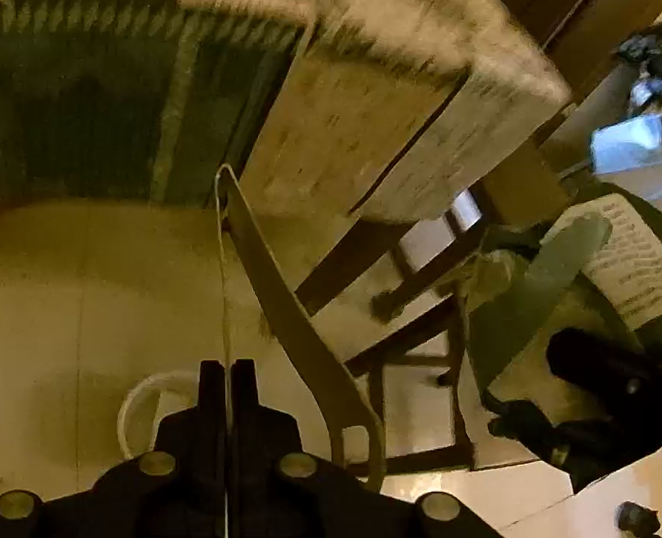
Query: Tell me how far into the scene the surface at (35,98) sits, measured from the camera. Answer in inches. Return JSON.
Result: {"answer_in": 9.4}
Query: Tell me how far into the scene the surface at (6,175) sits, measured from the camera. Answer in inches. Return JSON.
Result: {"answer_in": 11.6}
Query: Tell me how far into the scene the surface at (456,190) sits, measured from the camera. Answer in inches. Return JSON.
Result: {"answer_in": 18.2}
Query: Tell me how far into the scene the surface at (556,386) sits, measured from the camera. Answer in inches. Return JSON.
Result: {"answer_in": 5.8}
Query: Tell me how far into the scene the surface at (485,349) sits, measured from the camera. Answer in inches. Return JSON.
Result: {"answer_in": 6.3}
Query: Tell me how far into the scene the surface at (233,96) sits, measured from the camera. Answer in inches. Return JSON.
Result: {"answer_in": 11.4}
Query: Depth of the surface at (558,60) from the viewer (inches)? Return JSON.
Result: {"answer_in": 60.5}
